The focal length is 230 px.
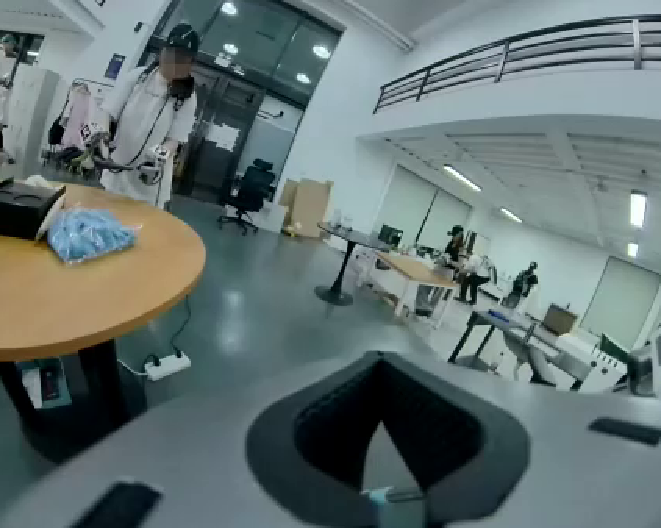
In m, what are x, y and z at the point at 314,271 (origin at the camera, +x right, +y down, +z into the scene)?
(-0.193, 0.087, 2.945)

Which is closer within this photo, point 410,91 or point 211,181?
point 410,91

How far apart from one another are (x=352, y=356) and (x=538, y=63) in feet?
10.28

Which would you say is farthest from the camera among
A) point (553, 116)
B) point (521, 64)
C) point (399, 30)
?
point (399, 30)

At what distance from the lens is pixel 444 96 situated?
2.20 meters

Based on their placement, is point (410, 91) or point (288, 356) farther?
point (410, 91)

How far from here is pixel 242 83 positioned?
3.17 metres

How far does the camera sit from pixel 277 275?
8.115ft

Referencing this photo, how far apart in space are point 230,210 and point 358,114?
2.74 meters

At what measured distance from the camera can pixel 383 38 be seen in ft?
10.41

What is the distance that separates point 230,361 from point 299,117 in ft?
12.93

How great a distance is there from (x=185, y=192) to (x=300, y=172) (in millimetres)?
1949

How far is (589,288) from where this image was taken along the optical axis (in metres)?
2.73

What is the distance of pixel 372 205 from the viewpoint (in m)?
4.55

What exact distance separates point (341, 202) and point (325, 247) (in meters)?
0.97

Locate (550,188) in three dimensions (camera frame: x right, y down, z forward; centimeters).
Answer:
(305.6, -103.0, 229.6)

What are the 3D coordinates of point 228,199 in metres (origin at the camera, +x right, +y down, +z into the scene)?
(-1.481, -0.897, 3.306)

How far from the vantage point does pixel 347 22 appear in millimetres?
2923

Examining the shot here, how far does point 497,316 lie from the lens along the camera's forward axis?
1.70 metres

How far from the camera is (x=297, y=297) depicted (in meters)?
2.20

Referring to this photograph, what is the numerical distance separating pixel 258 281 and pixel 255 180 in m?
1.73

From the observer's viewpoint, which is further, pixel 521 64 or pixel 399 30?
pixel 399 30

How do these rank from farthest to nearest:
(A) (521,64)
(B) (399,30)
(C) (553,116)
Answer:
(B) (399,30), (A) (521,64), (C) (553,116)
